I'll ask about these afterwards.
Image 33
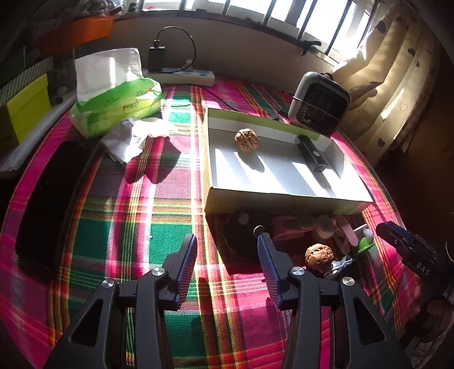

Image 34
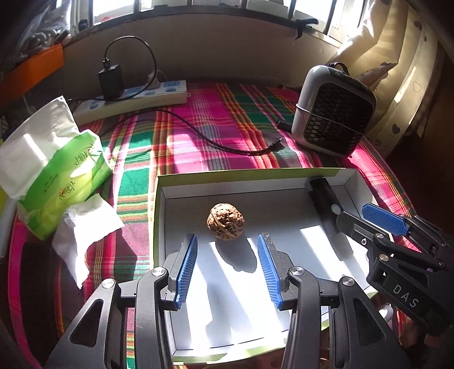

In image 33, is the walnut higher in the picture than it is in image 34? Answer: yes
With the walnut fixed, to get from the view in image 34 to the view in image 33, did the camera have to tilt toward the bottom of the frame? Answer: yes
